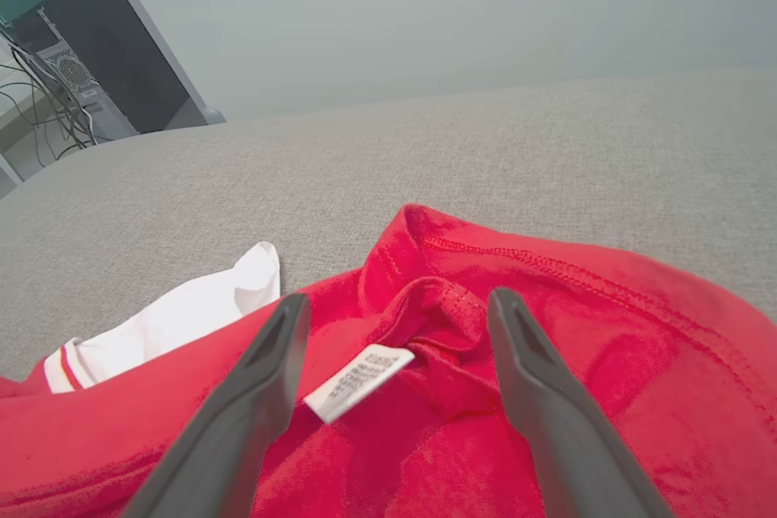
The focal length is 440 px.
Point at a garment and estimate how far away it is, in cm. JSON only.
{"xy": [219, 297], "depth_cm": 22.3}
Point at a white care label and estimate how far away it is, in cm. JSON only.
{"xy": [379, 360], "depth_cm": 13.4}
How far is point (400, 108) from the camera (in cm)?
34.7
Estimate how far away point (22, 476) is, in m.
0.137
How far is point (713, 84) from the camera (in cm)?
25.7
